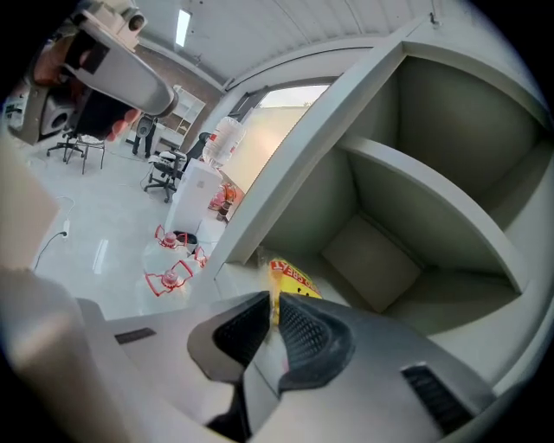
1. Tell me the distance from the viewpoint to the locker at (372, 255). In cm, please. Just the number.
35.7
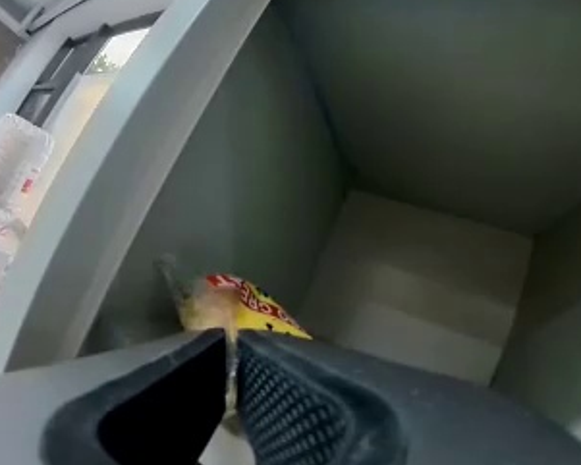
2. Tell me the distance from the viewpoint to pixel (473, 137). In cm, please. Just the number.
22.0
